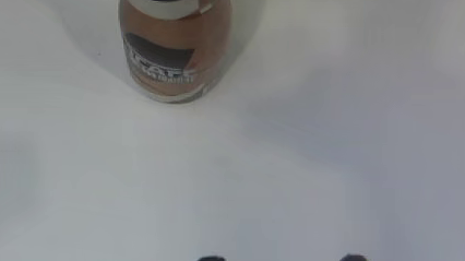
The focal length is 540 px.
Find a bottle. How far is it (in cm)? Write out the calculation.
Position in the image: (176, 1)
Opposite edges: (120, 6), (230, 6)
Span in pixels = 230 − 120 = 110 px
Actual span ≈ 5.2 cm
Depth = focal length × actual span / span in pixels = 540 × 5.2 / 110 = 25.5 cm
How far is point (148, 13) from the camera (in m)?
0.244
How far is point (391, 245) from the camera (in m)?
0.352
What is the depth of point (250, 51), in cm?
36.2
